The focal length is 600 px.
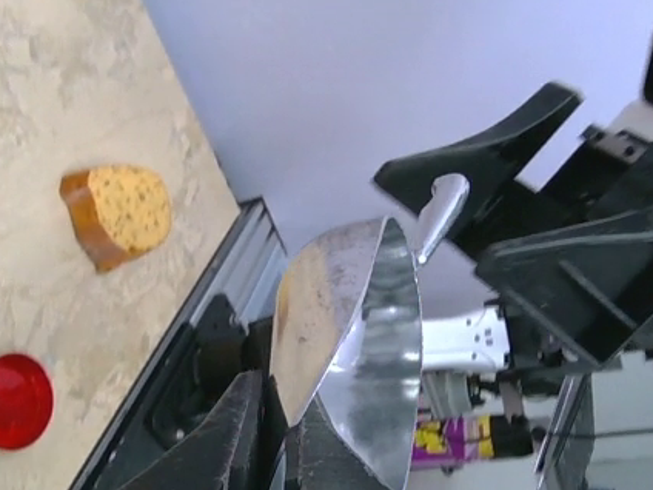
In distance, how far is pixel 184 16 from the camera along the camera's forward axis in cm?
71.5

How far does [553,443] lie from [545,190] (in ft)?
1.686

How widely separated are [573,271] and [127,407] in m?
0.404

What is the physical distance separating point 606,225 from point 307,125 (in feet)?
1.834

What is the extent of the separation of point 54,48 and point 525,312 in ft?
1.519

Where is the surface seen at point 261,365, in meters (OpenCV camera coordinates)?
(-0.063, 0.116, 0.568)

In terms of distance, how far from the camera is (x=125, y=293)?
0.542 metres

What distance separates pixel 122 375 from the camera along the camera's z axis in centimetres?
51.4

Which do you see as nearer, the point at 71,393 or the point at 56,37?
the point at 71,393

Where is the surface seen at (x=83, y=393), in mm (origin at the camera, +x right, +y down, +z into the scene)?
(-194, 119, 467)

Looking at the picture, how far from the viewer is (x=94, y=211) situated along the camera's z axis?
1.617 feet

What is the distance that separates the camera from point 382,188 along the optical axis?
29.2cm

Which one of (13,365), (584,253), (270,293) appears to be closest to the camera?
(584,253)

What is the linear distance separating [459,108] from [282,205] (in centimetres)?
26.8

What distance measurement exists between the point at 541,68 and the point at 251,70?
1.095 feet

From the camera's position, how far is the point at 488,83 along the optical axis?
0.702 metres

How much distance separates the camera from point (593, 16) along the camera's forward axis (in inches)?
25.42

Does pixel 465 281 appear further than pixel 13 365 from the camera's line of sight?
Yes

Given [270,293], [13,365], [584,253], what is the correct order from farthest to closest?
[270,293], [13,365], [584,253]

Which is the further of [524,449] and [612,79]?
[524,449]

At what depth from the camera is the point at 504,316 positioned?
0.635m

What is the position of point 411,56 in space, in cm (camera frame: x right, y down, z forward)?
(9.7, -21.4, 70.0)

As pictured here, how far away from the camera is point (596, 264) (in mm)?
251
